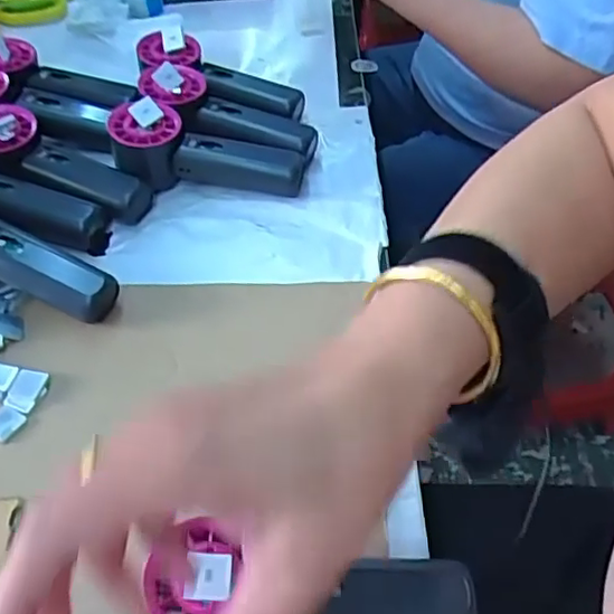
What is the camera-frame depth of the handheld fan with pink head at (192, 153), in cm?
54.3
